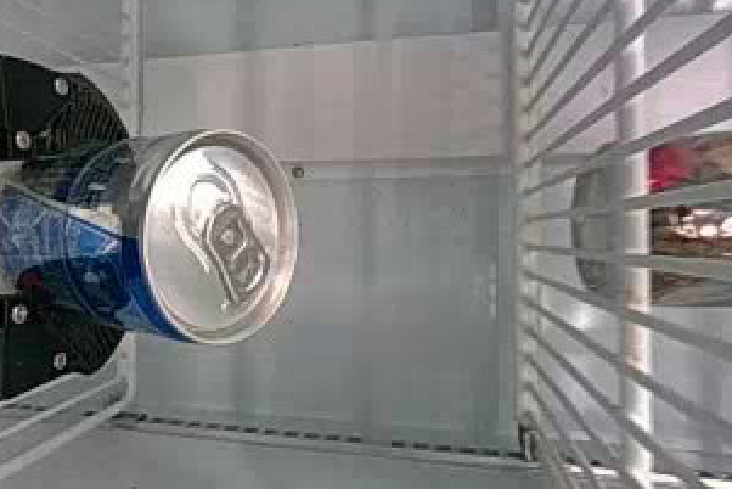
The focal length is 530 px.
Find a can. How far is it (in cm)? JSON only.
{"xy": [139, 229], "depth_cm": 11.6}
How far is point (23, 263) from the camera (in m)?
0.140
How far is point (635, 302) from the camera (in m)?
0.163
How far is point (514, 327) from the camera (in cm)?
35.8
